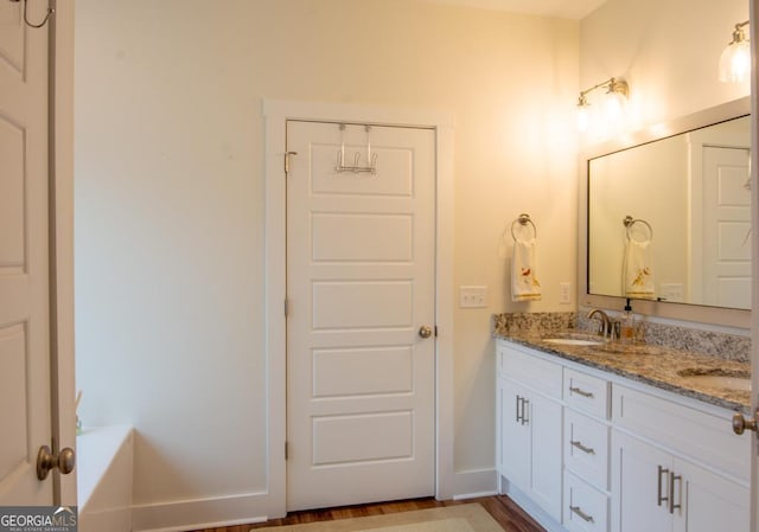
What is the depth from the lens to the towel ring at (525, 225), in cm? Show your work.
Edges: (518, 215), (518, 238)
Real size parallel to the image plane: about 14.2 cm
Size in the image = 238 - 215 = 23 px
Focal length: about 490 px
Depth = focal length * real size / size in the image = 490 * 14.2 / 23 = 302.5 cm
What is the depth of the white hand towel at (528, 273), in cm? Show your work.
Edges: (522, 240), (527, 300)
Real size parallel to the image plane: about 35.4 cm
Size in the image = sqrt((527 - 522)^2 + (300 - 240)^2) = 60 px
Depth = focal length * real size / size in the image = 490 * 35.4 / 60 = 289.1 cm
